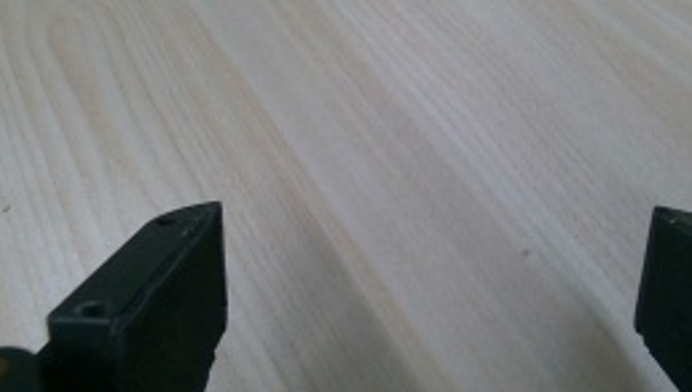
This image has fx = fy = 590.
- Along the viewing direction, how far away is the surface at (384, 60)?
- Roughly 0.148 m.
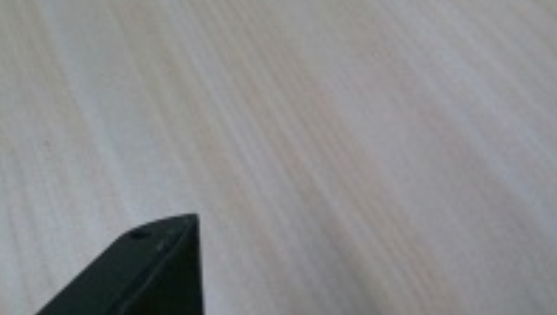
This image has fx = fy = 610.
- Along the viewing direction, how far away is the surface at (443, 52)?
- Roughly 0.155 m.
